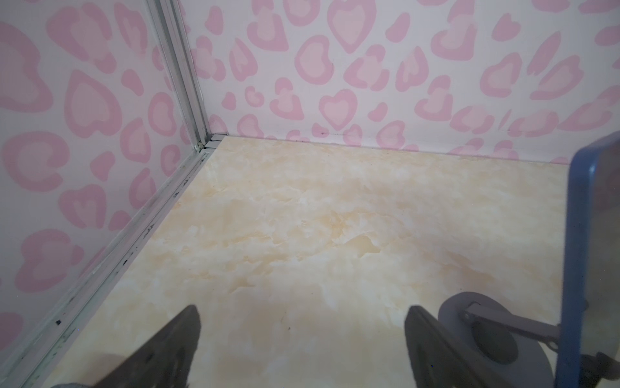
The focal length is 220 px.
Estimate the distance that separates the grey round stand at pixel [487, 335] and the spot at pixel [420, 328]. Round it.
Around 18 cm.
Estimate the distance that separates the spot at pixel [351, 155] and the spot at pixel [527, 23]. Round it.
Around 31 cm.
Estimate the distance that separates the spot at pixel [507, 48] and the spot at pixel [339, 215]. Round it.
Around 36 cm.
